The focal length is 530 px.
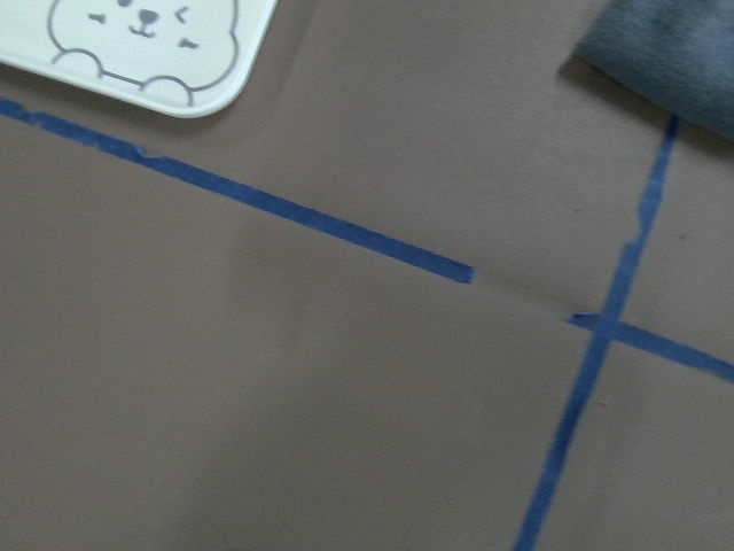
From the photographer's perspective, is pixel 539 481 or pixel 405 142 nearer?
pixel 539 481

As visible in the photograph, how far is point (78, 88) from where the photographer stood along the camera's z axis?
304 millimetres

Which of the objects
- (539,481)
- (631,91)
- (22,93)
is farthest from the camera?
(22,93)

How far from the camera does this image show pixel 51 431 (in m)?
0.285

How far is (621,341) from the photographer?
0.269 m

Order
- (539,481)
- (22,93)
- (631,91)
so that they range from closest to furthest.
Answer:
(539,481)
(631,91)
(22,93)

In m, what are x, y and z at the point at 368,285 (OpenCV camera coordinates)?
(0.001, 0.006, 0.282)

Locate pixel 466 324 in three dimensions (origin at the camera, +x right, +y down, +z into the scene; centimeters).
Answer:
(5.2, 2.6, 27.6)

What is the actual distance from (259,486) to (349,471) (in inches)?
1.85

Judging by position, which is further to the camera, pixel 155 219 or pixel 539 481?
pixel 155 219

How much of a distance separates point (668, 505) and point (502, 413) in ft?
0.295

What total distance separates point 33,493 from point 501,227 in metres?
0.287

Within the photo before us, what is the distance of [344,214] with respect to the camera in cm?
28.7

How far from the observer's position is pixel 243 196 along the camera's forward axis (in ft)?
0.953

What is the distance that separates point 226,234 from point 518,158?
0.536ft

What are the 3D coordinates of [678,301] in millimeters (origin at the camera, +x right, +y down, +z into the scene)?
(158, 14, 269)

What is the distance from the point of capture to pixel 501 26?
0.960 ft

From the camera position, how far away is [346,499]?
27.0 centimetres

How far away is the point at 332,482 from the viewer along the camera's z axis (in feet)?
0.890

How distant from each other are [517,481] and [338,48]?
0.821 feet

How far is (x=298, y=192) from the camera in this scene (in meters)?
0.290

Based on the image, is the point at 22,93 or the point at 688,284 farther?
the point at 22,93

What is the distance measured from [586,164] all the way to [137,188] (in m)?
0.246
